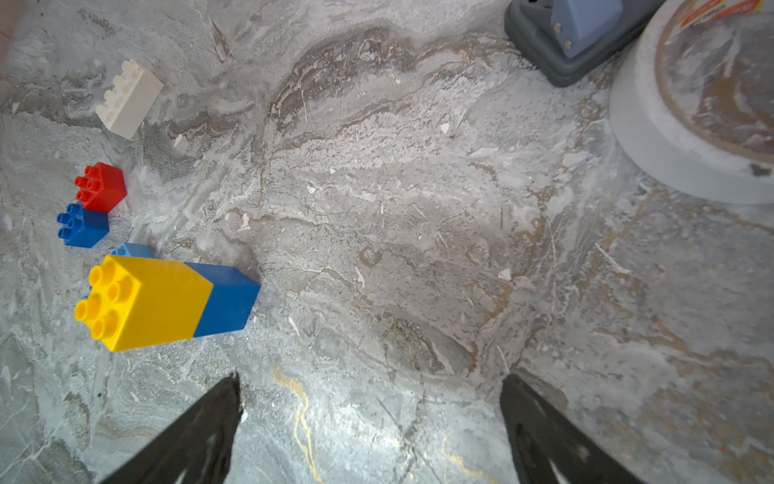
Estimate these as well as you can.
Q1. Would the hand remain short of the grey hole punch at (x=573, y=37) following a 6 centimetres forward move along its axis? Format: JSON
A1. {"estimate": true}

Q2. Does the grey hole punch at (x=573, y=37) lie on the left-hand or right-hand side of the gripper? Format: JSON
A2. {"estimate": "right"}

